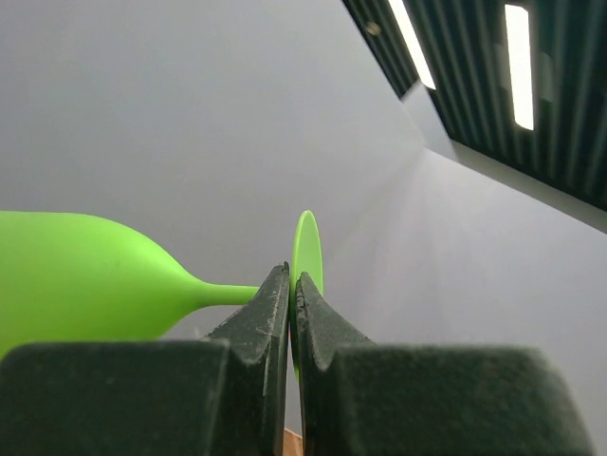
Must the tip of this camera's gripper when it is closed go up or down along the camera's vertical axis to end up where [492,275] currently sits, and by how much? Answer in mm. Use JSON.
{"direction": "down", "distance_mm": 82}

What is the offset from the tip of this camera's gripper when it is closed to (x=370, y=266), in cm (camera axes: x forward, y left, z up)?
(89.0, -20.8, -8.1)

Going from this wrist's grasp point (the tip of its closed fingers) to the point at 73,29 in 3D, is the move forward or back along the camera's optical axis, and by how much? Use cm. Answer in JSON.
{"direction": "forward", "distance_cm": 34.3}

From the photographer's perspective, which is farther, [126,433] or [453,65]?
[453,65]

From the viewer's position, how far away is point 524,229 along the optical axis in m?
0.841

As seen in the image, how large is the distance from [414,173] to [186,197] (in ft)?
2.148

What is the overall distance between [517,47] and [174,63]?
2330 millimetres

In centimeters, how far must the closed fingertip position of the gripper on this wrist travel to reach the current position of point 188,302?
5.4

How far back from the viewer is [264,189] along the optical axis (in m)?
0.822

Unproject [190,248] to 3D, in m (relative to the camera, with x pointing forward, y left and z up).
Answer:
(0.774, 0.222, -0.037)

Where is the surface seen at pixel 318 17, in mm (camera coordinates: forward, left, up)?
(711, -42, 410)

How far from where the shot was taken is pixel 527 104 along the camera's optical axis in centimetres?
245.1

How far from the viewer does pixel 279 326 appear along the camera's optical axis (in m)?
0.091

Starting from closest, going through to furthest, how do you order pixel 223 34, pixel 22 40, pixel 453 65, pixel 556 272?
pixel 22 40 < pixel 223 34 < pixel 556 272 < pixel 453 65

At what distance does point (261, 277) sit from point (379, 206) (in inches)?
15.80

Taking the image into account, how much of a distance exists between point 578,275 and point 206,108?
2.646 feet

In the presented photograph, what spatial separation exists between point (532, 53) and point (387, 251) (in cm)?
196.4

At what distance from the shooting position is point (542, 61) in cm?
217.6

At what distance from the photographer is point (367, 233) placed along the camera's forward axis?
3.538ft

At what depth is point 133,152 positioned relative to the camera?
60.6 cm

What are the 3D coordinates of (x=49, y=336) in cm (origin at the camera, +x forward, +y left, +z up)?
(14.7, 9.8, -4.2)

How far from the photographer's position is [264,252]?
0.918 meters

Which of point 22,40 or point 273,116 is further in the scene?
point 273,116

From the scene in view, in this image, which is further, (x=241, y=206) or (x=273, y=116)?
(x=241, y=206)

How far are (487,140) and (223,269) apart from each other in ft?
9.289

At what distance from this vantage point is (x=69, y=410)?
30 millimetres

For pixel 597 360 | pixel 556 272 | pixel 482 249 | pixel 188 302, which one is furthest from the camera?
pixel 482 249
